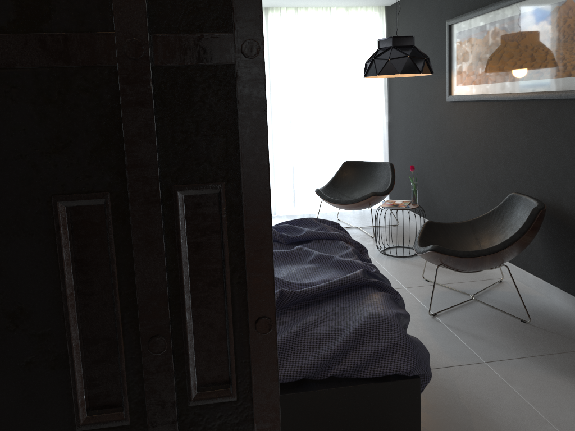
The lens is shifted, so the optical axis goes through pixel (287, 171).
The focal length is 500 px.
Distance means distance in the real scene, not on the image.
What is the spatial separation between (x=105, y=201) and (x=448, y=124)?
4.45 metres

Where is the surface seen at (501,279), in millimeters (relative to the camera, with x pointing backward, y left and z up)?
(-3693, -1595, -804)

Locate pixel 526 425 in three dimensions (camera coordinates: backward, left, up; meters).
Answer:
(-2.07, -1.00, -1.06)

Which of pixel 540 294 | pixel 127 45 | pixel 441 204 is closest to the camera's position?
pixel 127 45

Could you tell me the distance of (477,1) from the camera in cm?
403

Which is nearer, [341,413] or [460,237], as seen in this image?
[341,413]

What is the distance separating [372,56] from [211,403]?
395 centimetres

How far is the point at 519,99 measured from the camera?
3.50m

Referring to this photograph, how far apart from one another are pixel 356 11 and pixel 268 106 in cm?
155

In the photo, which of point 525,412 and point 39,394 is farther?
point 525,412

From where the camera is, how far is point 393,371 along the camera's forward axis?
5.99 ft

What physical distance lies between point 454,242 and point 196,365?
3.24 meters

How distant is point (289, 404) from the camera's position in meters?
1.79

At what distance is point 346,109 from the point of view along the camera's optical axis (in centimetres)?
608

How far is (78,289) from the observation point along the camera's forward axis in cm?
57

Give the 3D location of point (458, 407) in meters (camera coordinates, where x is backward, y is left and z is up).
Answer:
(-2.21, -0.76, -1.05)

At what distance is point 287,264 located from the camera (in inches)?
103

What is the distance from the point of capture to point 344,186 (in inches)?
221

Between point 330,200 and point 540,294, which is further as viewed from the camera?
point 330,200

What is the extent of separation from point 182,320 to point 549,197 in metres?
3.28

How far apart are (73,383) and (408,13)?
5.44 m

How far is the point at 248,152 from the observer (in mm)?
591

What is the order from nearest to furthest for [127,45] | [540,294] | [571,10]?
1. [127,45]
2. [571,10]
3. [540,294]
